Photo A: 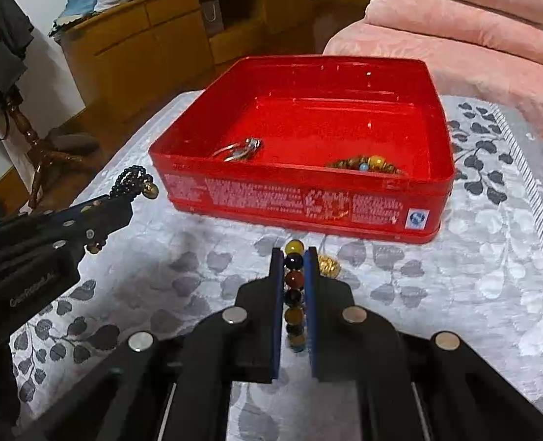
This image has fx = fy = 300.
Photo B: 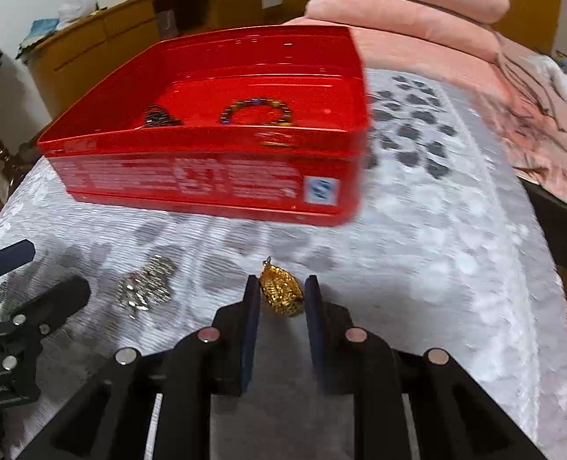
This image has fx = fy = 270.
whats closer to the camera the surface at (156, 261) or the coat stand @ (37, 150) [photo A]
surface at (156, 261)

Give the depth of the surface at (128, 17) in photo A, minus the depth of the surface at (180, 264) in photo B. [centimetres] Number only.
100.9

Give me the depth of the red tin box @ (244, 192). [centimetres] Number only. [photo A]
23.1

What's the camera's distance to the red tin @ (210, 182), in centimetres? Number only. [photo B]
14.6

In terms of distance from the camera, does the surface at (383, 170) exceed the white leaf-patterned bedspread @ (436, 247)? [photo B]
yep

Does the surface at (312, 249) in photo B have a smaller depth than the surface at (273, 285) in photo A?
nope

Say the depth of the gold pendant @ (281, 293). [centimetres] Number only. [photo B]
12.3

